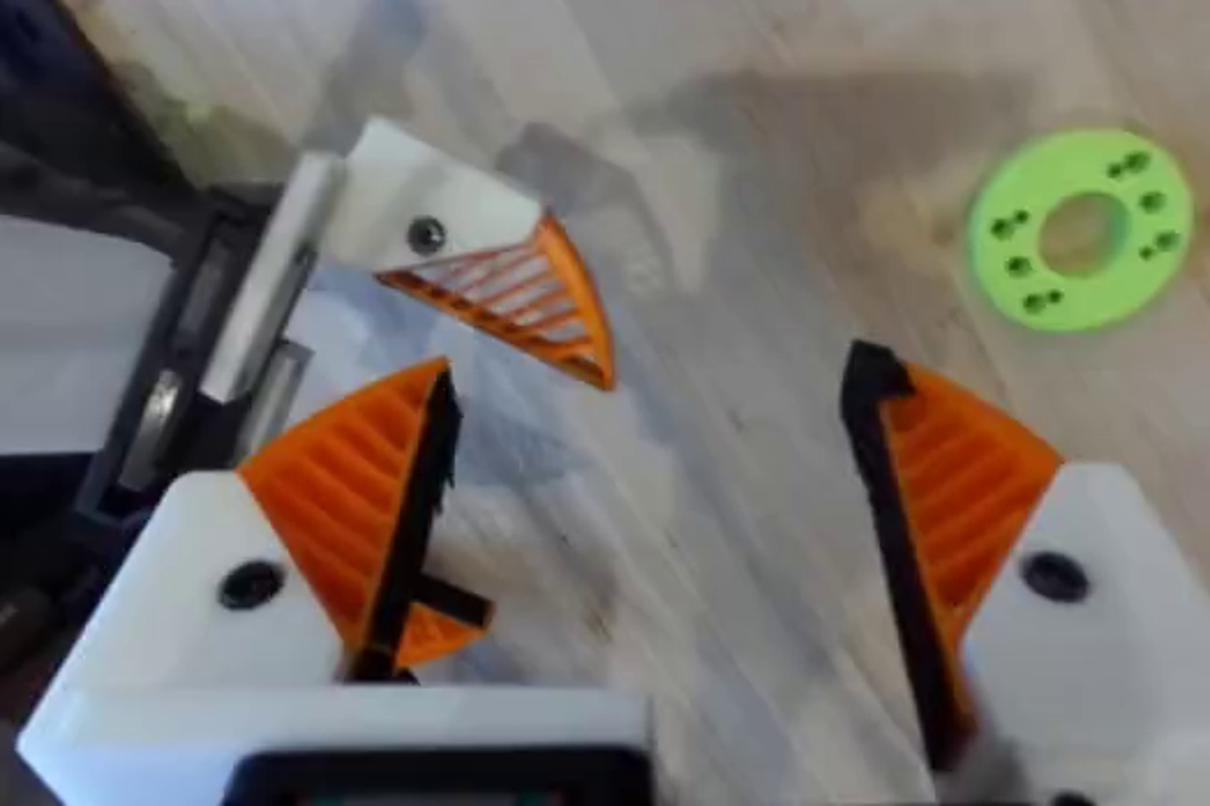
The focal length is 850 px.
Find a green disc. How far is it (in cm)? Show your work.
Location: (1074, 162)
Opposite edges: (971, 230), (1192, 230)
Size in the image = 1192 - 971 = 221 px
Real size ≈ 9.0 cm
Distance = focal length × real size / size in the image = 850 × 9.0 / 221 = 34.6 cm
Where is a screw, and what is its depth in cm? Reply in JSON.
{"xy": [255, 583], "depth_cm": 13.5}
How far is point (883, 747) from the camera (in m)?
0.462
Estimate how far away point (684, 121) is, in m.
0.379
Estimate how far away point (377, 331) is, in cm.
42.5
